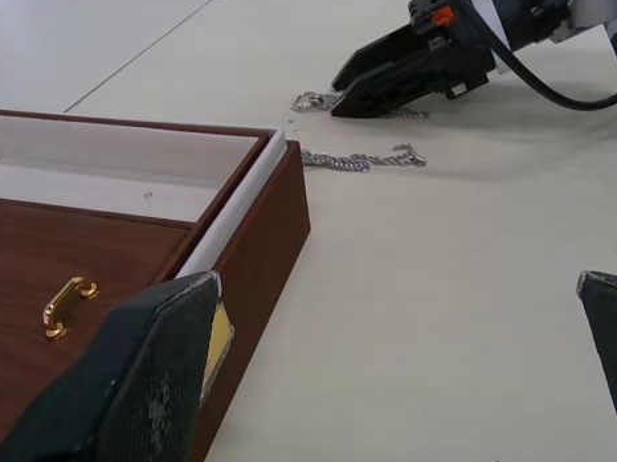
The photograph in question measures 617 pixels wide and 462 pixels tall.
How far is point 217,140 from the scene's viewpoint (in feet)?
0.744

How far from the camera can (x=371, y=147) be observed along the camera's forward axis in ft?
1.028

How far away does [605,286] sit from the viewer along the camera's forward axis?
87mm

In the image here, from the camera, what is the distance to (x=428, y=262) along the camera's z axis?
0.234 m

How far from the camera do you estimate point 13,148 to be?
271 mm

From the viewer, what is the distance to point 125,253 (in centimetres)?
16.8

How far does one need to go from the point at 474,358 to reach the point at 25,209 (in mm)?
171

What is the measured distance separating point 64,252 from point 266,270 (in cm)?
7.2

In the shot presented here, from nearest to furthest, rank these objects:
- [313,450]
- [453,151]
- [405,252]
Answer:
1. [313,450]
2. [405,252]
3. [453,151]

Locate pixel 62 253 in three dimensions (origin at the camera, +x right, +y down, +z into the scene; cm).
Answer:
(-7.7, 0.7, 17.1)

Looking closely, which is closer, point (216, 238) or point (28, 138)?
point (216, 238)

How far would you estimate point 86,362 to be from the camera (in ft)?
0.221

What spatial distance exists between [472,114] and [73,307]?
26.6 centimetres

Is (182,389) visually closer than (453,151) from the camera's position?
Yes

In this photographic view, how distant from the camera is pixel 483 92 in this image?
35.3 cm

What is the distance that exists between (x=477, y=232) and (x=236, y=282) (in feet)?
0.402

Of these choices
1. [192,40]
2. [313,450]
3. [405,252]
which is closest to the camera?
[313,450]

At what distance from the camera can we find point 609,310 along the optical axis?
3.36 inches

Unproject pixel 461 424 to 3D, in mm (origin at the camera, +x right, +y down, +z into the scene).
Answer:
(51, 65, 171)

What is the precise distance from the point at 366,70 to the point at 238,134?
0.162 meters

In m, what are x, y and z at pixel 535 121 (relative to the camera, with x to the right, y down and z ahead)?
(0.141, -0.069, 0.316)

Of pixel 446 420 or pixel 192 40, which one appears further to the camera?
pixel 192 40
